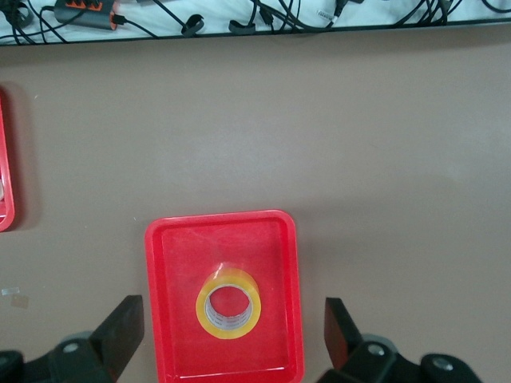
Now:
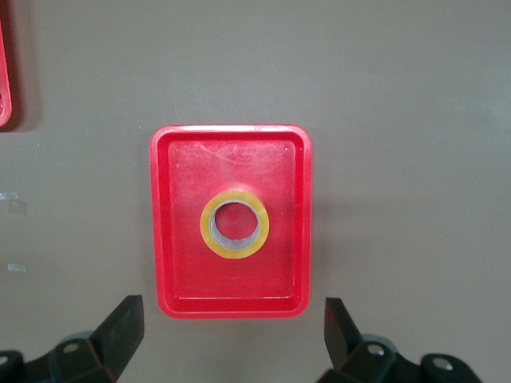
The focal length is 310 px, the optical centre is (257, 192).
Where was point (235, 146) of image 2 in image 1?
[224, 230]
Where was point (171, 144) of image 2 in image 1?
[164, 232]
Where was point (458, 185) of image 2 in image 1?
[433, 250]
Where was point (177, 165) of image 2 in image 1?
[171, 251]
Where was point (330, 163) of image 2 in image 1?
[313, 239]
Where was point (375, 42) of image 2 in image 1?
[345, 129]
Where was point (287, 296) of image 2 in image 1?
[283, 367]
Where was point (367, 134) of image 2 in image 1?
[345, 210]
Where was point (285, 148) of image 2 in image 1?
[271, 228]
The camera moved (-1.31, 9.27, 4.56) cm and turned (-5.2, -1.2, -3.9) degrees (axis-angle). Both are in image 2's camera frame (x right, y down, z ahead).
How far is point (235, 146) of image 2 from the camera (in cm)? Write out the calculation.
In image 1: (224, 230)
Lens distortion: small
Without the rotation = (224, 230) rotated by (5.2, 1.2, 3.9) degrees = (229, 200)
Shift in y = 200 - 146 = 54 px
Pixels from centre = 200 - 192 = 8 px
Depth = (focal length * move down - pixels from centre * move ahead) / shift = (310 * 9.27 - 8 * 4.56) / 54 = (2873.7 - 36.48) / 54 = 2837.22 / 54 = 52.5 cm
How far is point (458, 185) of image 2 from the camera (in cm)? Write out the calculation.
In image 1: (433, 250)
Lens distortion: small
Without the rotation = (433, 250) rotated by (5.2, 1.2, 3.9) degrees = (436, 234)
Shift in y = 234 - 185 = 49 px
Pixels from centre = 234 - 192 = 42 px
Depth = (focal length * move down - pixels from centre * move ahead) / shift = (310 * 9.27 - 42 * 4.56) / 49 = (2873.7 - 191.52) / 49 = 2682.18 / 49 = 54.7 cm
